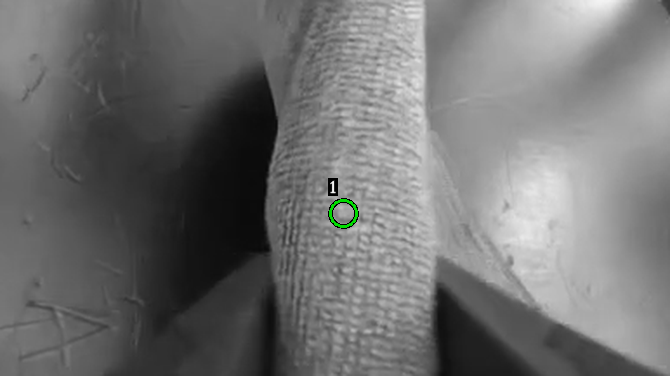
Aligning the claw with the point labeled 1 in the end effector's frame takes 0 cm to the left and 2 cm up.
